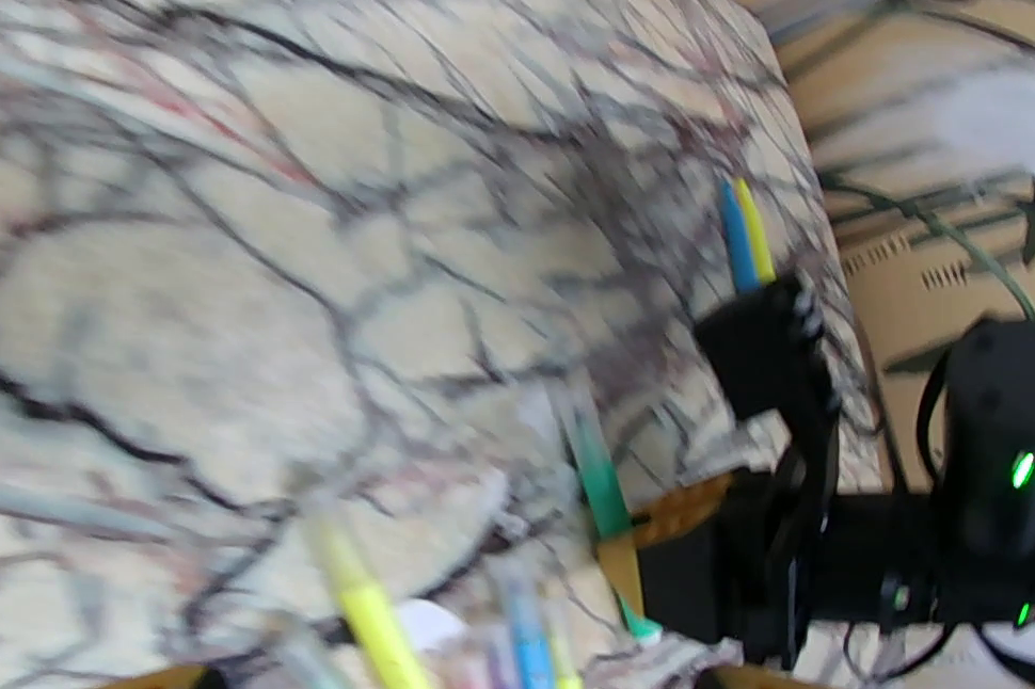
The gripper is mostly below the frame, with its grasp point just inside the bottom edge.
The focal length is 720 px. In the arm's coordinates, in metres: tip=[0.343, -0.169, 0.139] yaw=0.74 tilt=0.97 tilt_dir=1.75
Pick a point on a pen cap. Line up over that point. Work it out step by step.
Pen cap: at (465, 676)
Spot straight below the gripper: (157, 611)
Offset right in the picture ≈ 0.118 m
Offset up in the picture ≈ -0.026 m
Picture right, in the arm's axes = (cos(yaw), sin(yaw)) = (cos(0.74), sin(0.74)) = (0.738, 0.674)
Picture up, in the arm's axes = (-sin(yaw), cos(yaw)) = (-0.674, 0.738)
Move = offset right × picture right + offset up × picture up = 0.118 × (0.738, 0.674) + (-0.026) × (-0.674, 0.738) = (0.105, 0.060) m
Target = tip + move = (0.343, -0.169) + (0.105, 0.060) = (0.448, -0.109) m
Length of the move = √(0.105² + 0.060²) = 0.121 m
Lined up already (within 0.02 m)? 0.121 ≥ 0.02, so no
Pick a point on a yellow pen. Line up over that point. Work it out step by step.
Yellow pen: at (356, 589)
Spot straight below the gripper: (157, 611)
Offset right in the picture ≈ 0.065 m
Offset up in the picture ≈ 0.009 m
Picture right, in the arm's axes = (cos(yaw), sin(yaw)) = (cos(0.74), sin(0.74)) = (0.738, 0.674)
Picture up, in the arm's axes = (-sin(yaw), cos(yaw)) = (-0.674, 0.738)
Move = offset right × picture right + offset up × picture up = 0.065 × (0.738, 0.674) + 0.009 × (-0.674, 0.738) = (0.042, 0.050) m
Target = tip + move = (0.343, -0.169) + (0.042, 0.050) = (0.385, -0.119) m
Length of the move = √(0.042² + 0.050²) = 0.065 m
Lined up already (within 0.02 m)? 0.065 ≥ 0.02, so no
